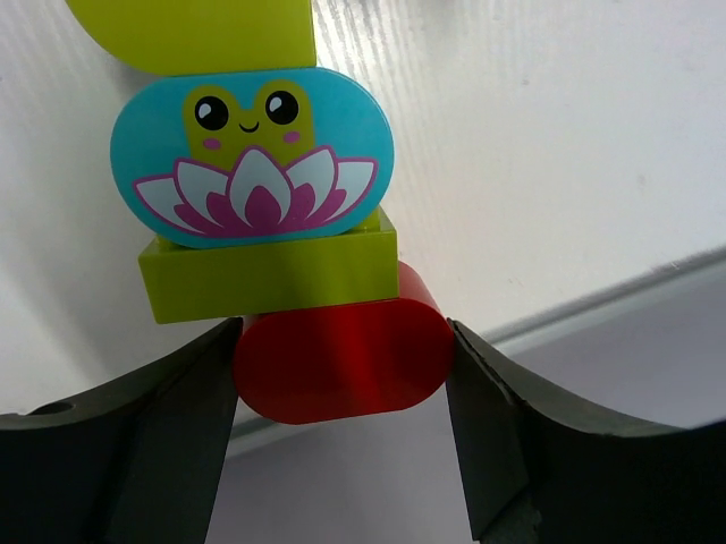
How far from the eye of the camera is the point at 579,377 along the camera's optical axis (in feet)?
0.765

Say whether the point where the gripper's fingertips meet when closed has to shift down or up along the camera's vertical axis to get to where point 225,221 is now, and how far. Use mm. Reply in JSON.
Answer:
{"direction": "up", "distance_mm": 30}

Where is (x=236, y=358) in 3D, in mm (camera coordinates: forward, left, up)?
(121, 35, -22)

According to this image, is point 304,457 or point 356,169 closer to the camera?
point 356,169

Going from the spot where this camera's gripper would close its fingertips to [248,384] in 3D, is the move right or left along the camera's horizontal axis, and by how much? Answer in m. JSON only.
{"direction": "left", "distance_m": 0.026}

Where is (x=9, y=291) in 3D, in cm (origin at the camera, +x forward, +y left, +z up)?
(15.3, 12.3, -0.5)

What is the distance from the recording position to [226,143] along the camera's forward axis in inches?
3.74

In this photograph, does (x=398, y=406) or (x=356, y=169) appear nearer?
(x=356, y=169)

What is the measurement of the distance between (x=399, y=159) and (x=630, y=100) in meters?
0.096

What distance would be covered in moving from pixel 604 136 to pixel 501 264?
0.065 meters

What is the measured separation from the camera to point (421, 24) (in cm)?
14.4

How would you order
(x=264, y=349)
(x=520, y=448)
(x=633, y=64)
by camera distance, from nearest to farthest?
(x=520, y=448), (x=264, y=349), (x=633, y=64)

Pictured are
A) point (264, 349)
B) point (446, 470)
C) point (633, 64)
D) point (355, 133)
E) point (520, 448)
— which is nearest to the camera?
point (520, 448)

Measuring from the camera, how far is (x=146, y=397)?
8.2 cm

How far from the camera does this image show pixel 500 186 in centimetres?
17.6

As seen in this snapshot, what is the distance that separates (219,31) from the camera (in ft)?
0.286

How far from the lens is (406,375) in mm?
129

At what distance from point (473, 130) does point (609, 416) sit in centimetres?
12.1

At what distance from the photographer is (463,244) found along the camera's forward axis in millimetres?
184

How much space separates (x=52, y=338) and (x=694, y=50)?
26.7cm

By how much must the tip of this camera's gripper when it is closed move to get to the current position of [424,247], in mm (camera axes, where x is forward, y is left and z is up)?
(32, -31, 29)

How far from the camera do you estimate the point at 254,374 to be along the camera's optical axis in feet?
0.405

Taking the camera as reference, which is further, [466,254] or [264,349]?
[466,254]

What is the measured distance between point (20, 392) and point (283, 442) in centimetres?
11.0

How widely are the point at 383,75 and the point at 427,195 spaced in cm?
4.6

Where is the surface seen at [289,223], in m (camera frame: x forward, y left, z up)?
(0.105, 0.017, 0.013)

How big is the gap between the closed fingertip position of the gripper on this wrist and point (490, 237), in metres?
0.078
